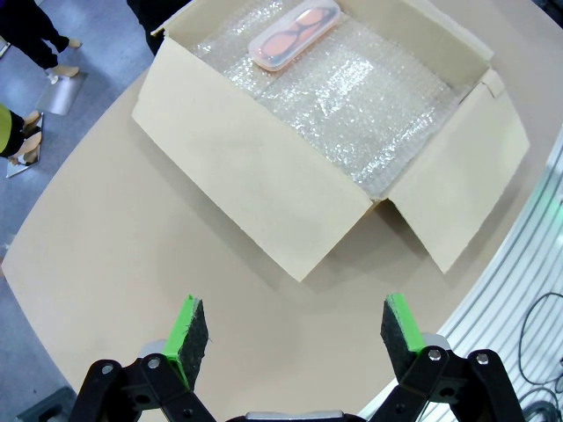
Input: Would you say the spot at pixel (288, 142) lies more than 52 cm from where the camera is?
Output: no
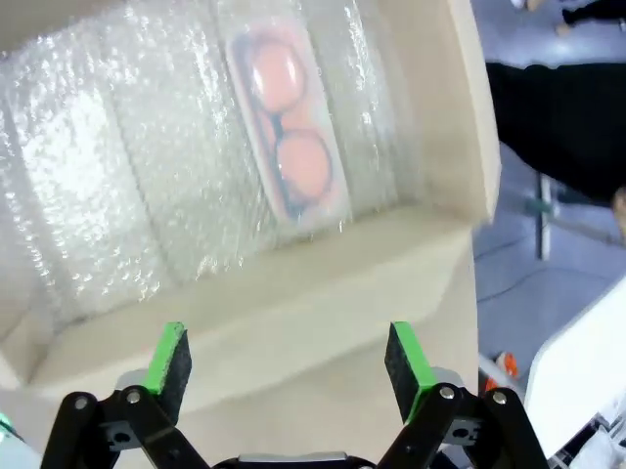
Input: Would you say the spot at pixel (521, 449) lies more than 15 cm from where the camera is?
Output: no
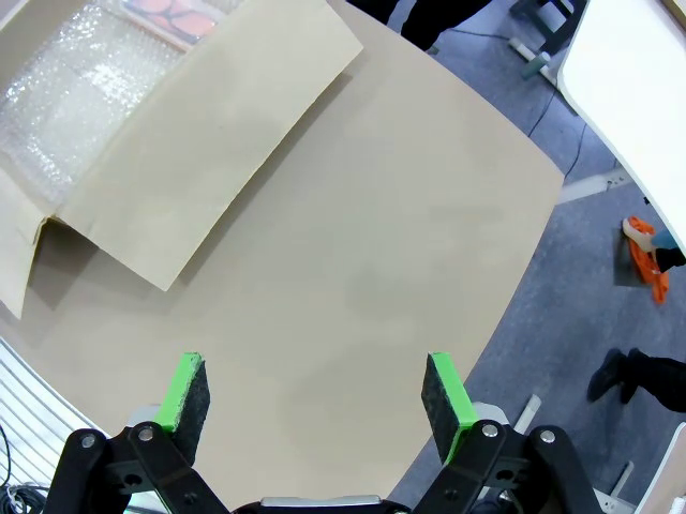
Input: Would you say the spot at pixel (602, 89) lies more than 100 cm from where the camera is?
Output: no
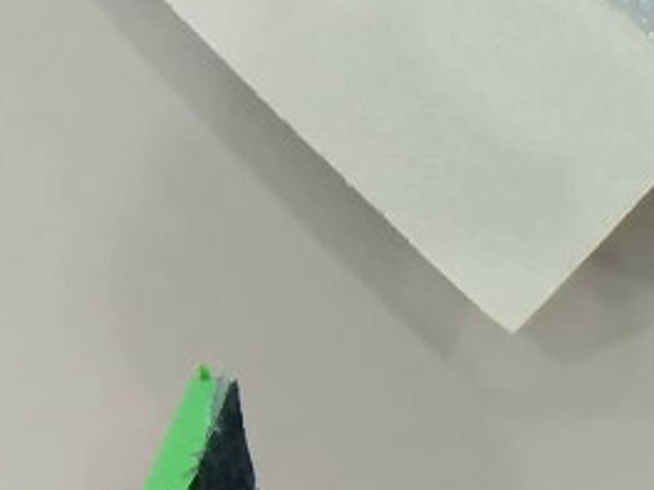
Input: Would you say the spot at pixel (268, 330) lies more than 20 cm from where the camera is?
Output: yes
